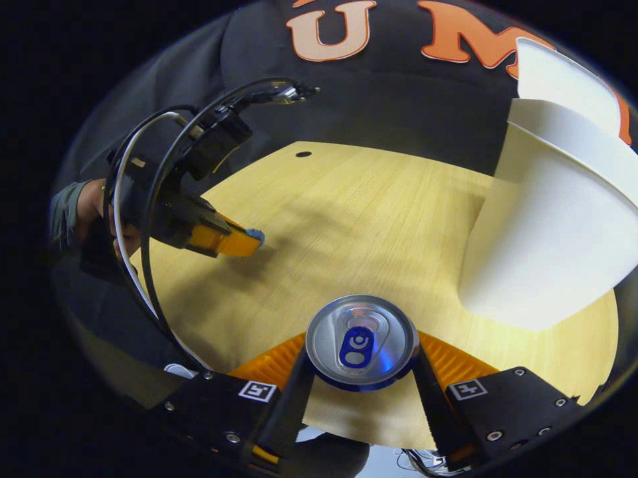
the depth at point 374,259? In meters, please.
0.300
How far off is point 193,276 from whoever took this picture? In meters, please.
0.316
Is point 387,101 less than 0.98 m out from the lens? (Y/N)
Y
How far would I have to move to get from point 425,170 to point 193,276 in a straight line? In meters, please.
0.590
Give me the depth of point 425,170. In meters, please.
0.483
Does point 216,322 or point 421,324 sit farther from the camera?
point 216,322
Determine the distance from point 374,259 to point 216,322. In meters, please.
0.253
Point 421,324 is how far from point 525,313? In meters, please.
0.141
